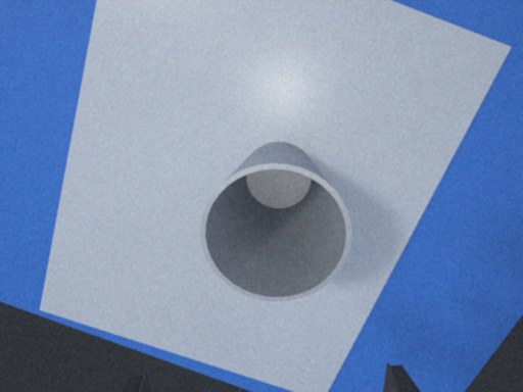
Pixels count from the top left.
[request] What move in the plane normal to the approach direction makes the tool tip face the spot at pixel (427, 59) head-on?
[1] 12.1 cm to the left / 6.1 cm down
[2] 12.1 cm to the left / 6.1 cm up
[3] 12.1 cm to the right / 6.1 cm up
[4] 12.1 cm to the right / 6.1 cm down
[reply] [3] 12.1 cm to the right / 6.1 cm up
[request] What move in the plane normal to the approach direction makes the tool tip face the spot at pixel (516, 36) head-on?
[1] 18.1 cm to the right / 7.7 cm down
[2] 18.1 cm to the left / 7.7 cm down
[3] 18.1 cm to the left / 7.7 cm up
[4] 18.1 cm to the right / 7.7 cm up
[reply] [4] 18.1 cm to the right / 7.7 cm up
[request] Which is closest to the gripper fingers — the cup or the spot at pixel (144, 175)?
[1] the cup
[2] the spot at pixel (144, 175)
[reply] [1] the cup
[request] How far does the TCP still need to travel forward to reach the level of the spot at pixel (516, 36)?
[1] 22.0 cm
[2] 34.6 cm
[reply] [1] 22.0 cm
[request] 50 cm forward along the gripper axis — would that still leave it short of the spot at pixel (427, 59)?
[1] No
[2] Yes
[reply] [1] No
